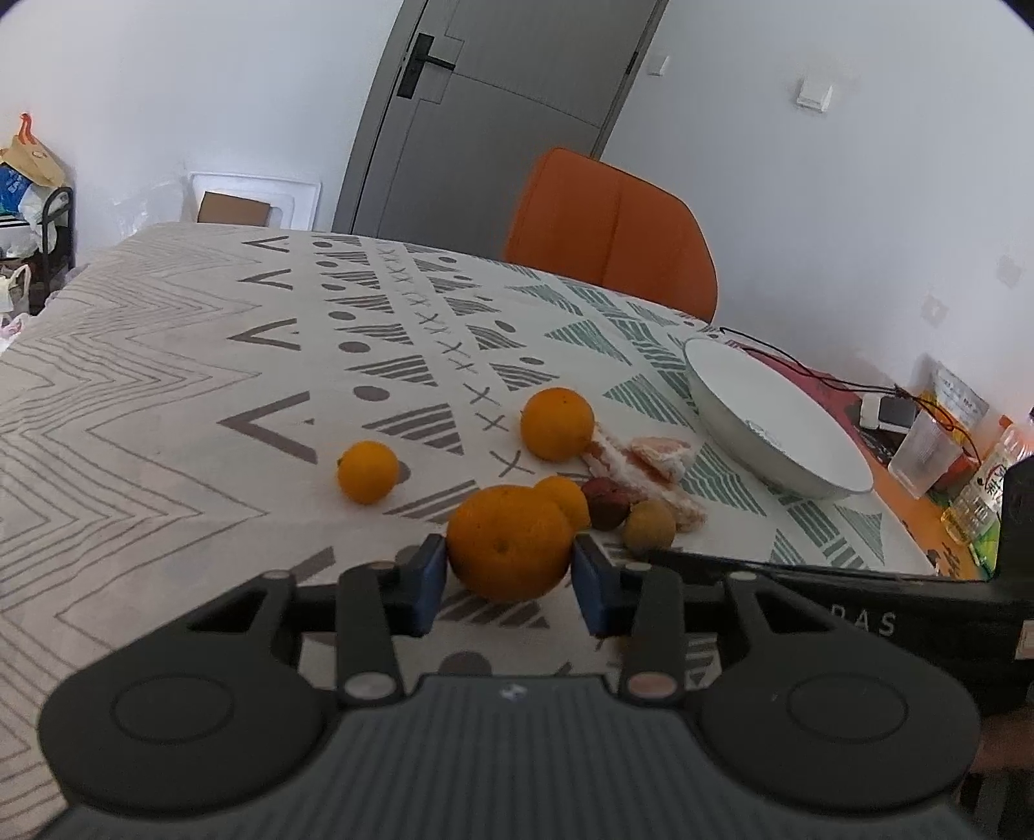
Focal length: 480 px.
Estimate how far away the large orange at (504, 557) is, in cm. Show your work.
Real span ≈ 3.7 cm
Endpoints: (493, 602), (522, 486)
Span in pixels = √((522 - 493)² + (602 - 486)²) = 120 px
Depth = focal length · real span / span in pixels = 480 · 3.7 / 120 = 14.8 cm
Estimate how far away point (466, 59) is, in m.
1.22
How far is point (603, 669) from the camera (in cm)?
15.8
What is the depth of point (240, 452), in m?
0.17
